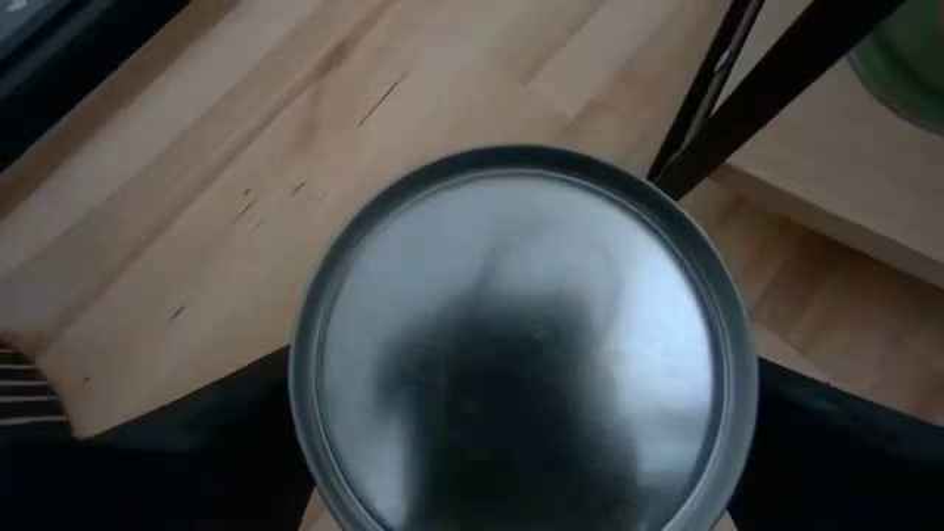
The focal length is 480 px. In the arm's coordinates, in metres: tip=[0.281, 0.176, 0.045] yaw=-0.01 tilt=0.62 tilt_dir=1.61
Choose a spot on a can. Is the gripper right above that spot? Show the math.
Can: at (525, 347)
Spot straight below the gripper: (519, 353)
Gap right in the image: about 0.000 m
Gap up in the image: about -0.003 m
Image right, in the arm's axes = (cos(yaw), sin(yaw)) = (cos(-0.01), sin(-0.01)) = (1.000, -0.010)
Image up, in the arm's axes = (-sin(yaw), cos(yaw)) = (0.010, 1.000)
Move = gap right * image right + gap up * image up = 0.000 * (1.000, -0.010) + (-0.003) * (0.010, 1.000) = (0.000, -0.003) m
New position = tip + move = (0.281, 0.176) + (0.000, -0.003) = (0.281, 0.173) m
Distance to move = sqrt(0.000^2 + (-0.003)^2) = 0.003 m
Lined up (within 0.02 m)? 0.003 < 0.02, so yes
